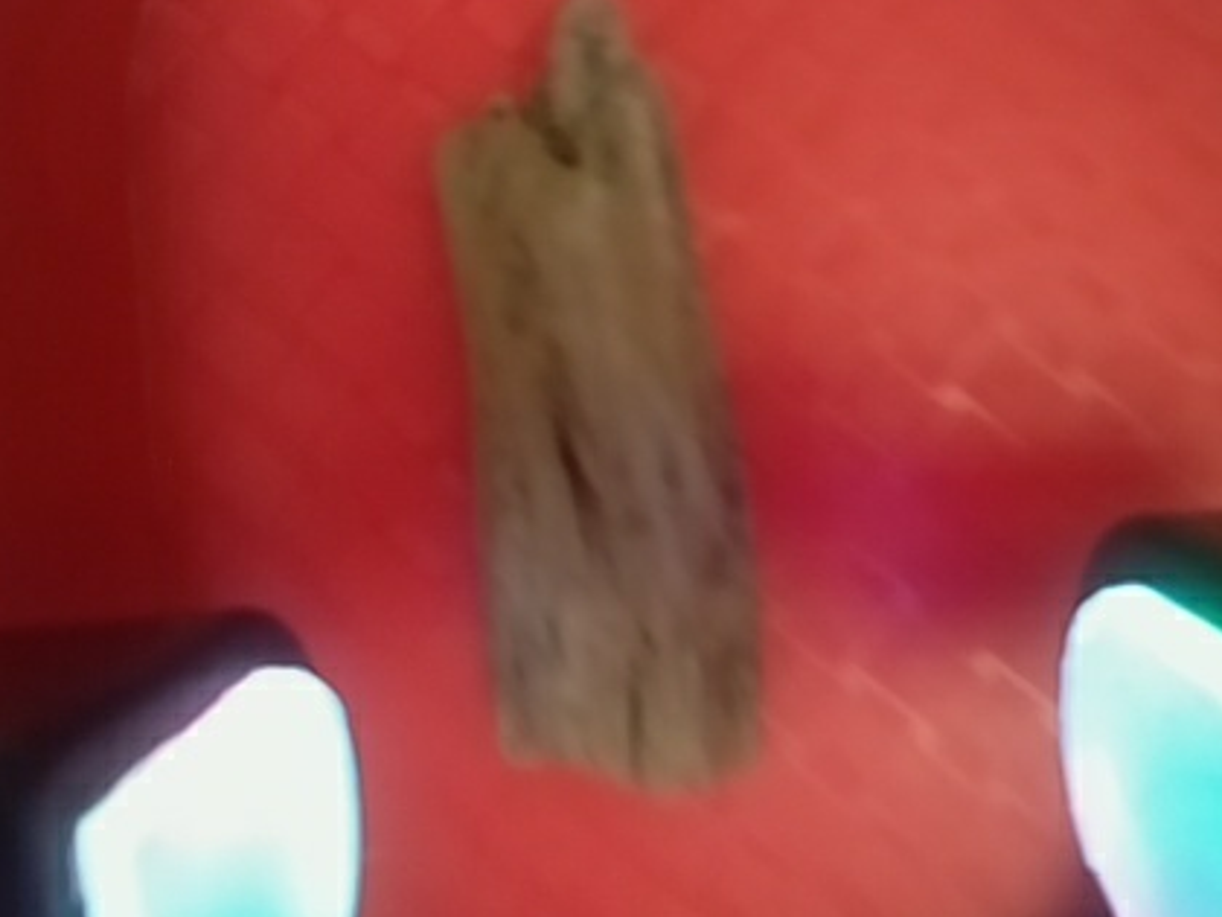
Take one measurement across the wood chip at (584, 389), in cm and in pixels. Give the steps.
True size ≈ 1.9 cm
Edge pixels: (473, 402), (722, 375)
Size in the image = √((722 - 473)² + (402 - 375)²) = 250 px
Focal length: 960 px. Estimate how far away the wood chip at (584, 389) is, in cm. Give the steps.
Distance = focal length · true size / size in the image = 960 · 1.9 / 250 = 7.3 cm
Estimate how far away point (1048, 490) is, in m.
0.08
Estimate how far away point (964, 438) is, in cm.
8.4
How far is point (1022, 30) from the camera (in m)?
0.09
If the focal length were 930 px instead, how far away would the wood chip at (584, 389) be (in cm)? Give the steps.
Distance = focal length · true size / size in the image = 930 · 1.9 / 250 = 7.1 cm
